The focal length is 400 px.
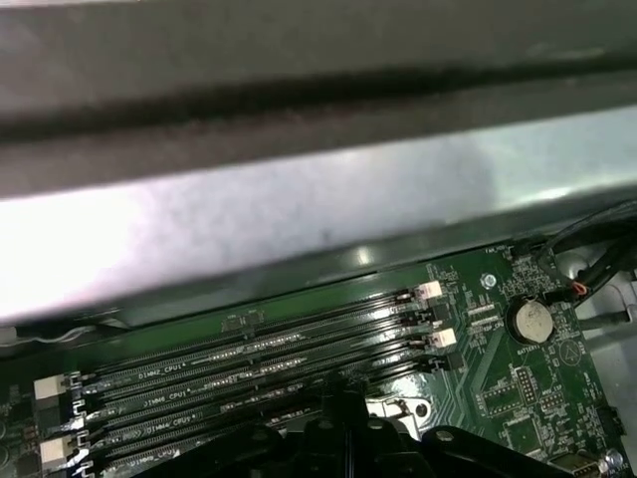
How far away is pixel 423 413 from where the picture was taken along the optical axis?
0.570 feet

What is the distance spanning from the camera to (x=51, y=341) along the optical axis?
14.8 cm

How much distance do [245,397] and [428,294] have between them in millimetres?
88

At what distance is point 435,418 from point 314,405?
2.20 inches

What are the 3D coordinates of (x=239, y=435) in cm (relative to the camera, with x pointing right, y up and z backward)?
(-1.9, -4.6, -9.4)

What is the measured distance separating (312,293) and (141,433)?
87mm

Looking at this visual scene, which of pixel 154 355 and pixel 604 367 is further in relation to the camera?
pixel 604 367

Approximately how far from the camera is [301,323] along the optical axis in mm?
172

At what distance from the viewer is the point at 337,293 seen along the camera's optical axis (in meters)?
0.178

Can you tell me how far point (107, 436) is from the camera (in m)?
0.146

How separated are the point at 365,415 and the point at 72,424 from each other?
104 millimetres

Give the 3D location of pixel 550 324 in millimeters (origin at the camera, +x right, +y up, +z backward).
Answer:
(114, -39, -190)

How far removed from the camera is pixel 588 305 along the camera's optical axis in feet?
0.730

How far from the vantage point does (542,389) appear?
0.188 meters

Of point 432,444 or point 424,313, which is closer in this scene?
point 432,444

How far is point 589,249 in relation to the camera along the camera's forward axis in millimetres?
229

